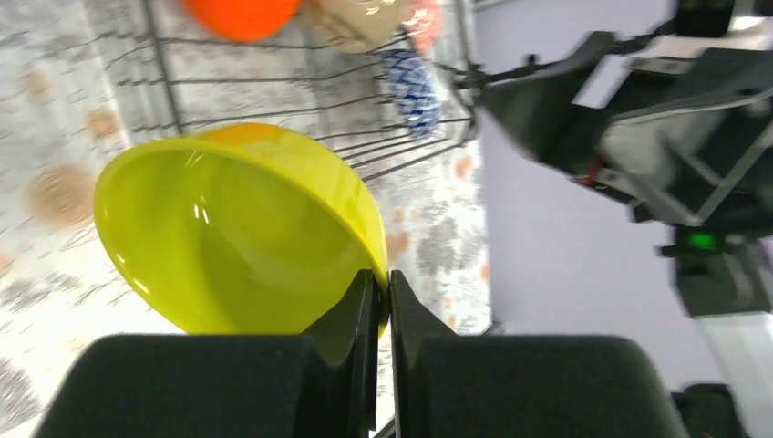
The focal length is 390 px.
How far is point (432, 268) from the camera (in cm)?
65.5
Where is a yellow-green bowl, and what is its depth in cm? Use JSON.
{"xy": [237, 218], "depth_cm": 17.3}
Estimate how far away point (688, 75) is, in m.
0.228
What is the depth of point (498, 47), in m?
0.845
